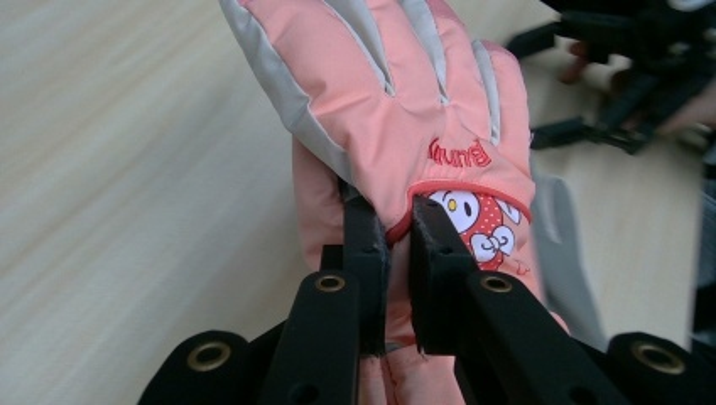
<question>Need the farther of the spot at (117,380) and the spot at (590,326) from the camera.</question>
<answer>the spot at (590,326)</answer>
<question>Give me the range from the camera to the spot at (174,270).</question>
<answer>~193 millimetres</answer>
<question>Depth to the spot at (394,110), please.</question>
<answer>~110 millimetres</answer>
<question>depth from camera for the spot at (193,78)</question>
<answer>~238 millimetres</answer>
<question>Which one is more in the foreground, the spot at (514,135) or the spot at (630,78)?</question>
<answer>the spot at (514,135)</answer>
